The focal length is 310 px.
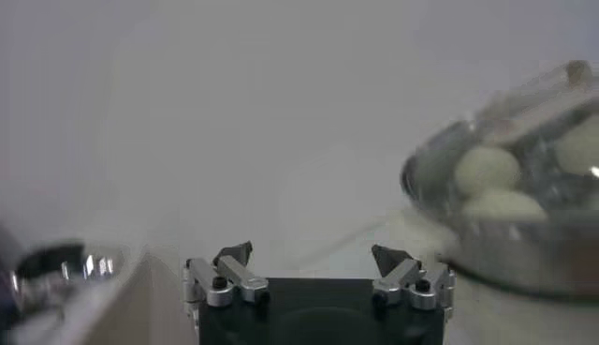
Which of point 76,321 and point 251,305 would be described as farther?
point 76,321

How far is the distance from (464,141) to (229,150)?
1.368ft

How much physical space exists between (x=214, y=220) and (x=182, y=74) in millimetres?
299

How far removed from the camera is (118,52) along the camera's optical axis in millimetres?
541

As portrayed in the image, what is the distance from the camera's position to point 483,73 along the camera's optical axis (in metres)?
0.617

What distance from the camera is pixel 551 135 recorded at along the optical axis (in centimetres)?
39.6

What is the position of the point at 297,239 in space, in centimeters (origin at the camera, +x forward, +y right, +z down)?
(68.6, -0.9, 14.6)

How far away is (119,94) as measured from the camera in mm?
565

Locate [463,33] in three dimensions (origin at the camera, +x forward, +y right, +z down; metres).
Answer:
(0.589, 0.314, -0.270)

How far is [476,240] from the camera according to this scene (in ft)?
0.816

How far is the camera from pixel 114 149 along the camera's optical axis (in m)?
0.595

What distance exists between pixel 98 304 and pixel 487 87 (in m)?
0.811

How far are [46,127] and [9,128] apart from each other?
0.062m

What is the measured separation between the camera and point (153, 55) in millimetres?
550

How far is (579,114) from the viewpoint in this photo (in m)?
0.378

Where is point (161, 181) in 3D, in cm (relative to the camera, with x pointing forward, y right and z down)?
(62.2, -28.3, 1.6)

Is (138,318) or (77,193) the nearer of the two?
(77,193)

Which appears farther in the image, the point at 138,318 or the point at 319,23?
the point at 138,318

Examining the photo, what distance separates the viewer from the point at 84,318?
45.2cm

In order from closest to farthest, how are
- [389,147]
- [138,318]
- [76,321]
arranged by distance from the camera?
[76,321] < [389,147] < [138,318]

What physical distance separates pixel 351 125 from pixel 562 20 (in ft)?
1.511

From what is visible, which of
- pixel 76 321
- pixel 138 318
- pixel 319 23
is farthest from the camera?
pixel 138 318

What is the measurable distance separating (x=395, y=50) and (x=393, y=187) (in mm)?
279
